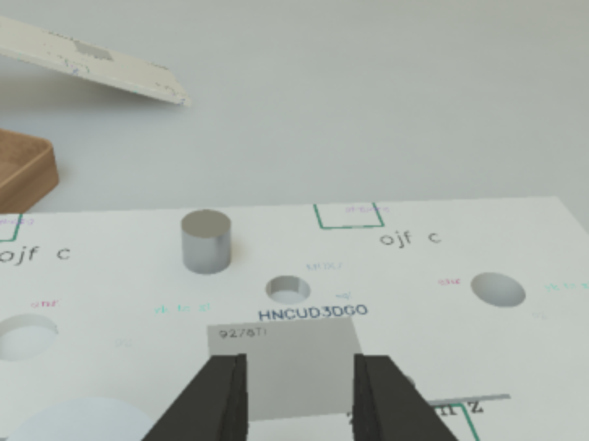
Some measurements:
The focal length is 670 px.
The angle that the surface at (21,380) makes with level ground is 0°.
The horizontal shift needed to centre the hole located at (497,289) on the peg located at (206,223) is 9 centimetres.
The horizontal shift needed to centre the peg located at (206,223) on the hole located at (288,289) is 3 centimetres.
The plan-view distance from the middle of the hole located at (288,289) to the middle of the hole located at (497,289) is 7 centimetres.
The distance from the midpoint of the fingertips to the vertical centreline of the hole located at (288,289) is 7 centimetres.
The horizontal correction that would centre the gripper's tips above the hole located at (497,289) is 10 centimetres.
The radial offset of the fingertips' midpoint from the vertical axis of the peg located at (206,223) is 8 centimetres.
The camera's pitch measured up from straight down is 56°.
